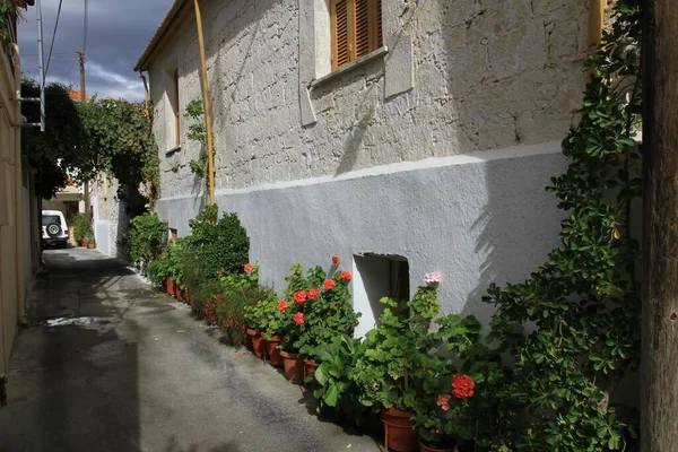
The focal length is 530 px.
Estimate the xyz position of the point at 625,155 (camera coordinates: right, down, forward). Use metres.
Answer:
(1.35, -0.33, 2.48)

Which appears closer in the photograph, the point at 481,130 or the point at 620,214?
the point at 620,214

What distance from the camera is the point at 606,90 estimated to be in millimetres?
2410

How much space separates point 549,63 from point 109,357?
564 centimetres

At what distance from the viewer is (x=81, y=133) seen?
1162 cm

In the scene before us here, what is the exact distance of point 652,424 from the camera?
1780mm

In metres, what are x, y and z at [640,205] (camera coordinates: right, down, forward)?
(1.46, -0.10, 2.55)

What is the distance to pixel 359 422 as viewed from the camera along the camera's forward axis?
3.95m

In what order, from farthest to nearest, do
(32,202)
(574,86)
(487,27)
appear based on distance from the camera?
(32,202), (487,27), (574,86)

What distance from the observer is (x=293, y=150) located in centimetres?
611

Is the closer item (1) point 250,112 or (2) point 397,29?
(2) point 397,29

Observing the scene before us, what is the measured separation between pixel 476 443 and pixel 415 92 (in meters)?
2.57

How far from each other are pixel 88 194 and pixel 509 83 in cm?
3004

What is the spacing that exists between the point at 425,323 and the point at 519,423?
1.12 m

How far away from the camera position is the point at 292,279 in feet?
17.8

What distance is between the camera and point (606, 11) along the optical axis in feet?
9.09

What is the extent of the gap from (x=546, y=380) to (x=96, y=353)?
221 inches

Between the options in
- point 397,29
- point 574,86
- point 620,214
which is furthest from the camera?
point 397,29

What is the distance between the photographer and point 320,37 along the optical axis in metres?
5.47

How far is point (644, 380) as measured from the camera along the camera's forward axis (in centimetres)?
181

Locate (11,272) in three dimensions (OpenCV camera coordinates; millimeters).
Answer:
(-4030, 578, 6488)

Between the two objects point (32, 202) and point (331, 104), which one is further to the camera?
point (32, 202)

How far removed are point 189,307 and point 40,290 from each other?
14.5 ft
